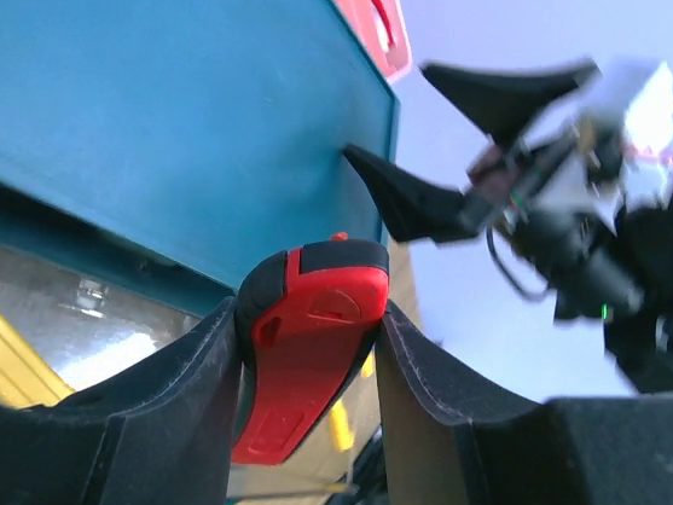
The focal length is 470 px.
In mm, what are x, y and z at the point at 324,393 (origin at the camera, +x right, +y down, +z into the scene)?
(-4, 42, 140)

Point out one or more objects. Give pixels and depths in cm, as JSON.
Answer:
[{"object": "red-and-black tool handle", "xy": [303, 350], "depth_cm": 12.5}]

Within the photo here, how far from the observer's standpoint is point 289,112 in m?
0.288

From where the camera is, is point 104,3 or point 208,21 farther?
point 208,21

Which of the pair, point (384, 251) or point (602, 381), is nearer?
point (384, 251)

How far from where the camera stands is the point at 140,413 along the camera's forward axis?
0.060 metres

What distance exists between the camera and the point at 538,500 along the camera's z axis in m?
0.037

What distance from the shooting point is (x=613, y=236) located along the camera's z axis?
0.299 meters

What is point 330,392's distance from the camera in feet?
0.460

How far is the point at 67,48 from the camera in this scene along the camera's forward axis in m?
0.171

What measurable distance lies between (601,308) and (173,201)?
26.9cm

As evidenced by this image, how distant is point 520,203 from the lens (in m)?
0.264

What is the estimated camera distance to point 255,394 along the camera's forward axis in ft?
0.452

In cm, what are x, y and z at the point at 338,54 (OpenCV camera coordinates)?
(0.2, -14.5, 34.6)

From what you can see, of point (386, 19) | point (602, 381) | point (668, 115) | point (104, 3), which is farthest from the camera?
point (602, 381)

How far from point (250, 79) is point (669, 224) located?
24.8 centimetres

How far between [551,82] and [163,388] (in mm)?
294

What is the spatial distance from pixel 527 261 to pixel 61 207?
0.882 feet
